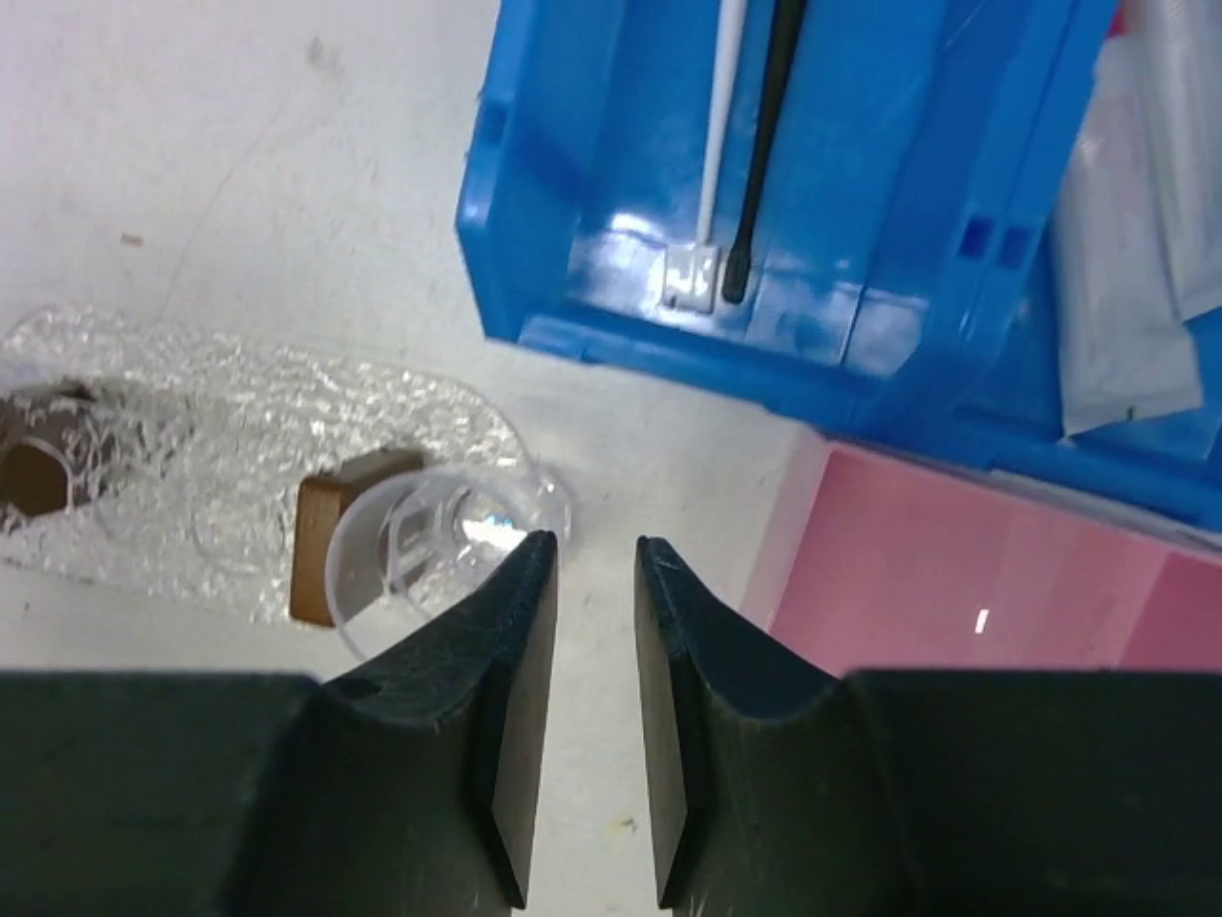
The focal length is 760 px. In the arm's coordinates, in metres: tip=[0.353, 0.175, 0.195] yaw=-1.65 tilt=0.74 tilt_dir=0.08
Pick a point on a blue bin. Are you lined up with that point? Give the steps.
Blue bin: pixel (913, 191)
Spot straight below the gripper: (662, 438)
Offset right in the picture ~ 0.092 m
Offset up in the picture ~ 0.096 m
Picture right, in the arm's axes = (cos(yaw), sin(yaw)) = (cos(-1.65), sin(-1.65)) = (-0.079, -0.997)
Picture up, in the arm's axes = (-sin(yaw), cos(yaw)) = (0.997, -0.079)
Move = offset right * picture right + offset up * picture up = 0.092 * (-0.079, -0.997) + 0.096 * (0.997, -0.079) = (0.088, -0.099) m
New position = tip + move = (0.353, 0.175) + (0.088, -0.099) = (0.441, 0.076) m
Distance to move = sqrt(0.088**2 + (-0.099)**2) = 0.132 m
Lined up (within 0.02 m)? 0.132 >= 0.02, so no
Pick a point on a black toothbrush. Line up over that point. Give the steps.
Black toothbrush: pixel (774, 85)
Spot straight below the gripper: (662, 438)
Offset right in the picture ~ 0.044 m
Offset up in the picture ~ 0.144 m
Picture right, in the arm's axes = (cos(yaw), sin(yaw)) = (cos(-1.65), sin(-1.65)) = (-0.079, -0.997)
Picture up, in the arm's axes = (-sin(yaw), cos(yaw)) = (0.997, -0.079)
Move = offset right * picture right + offset up * picture up = 0.044 * (-0.079, -0.997) + 0.144 * (0.997, -0.079) = (0.140, -0.055) m
New position = tip + move = (0.353, 0.175) + (0.140, -0.055) = (0.493, 0.120) m
Distance to move = sqrt(0.140**2 + (-0.055)**2) = 0.150 m
Lined up before moving (within 0.02 m)? 0.150 >= 0.02, so no
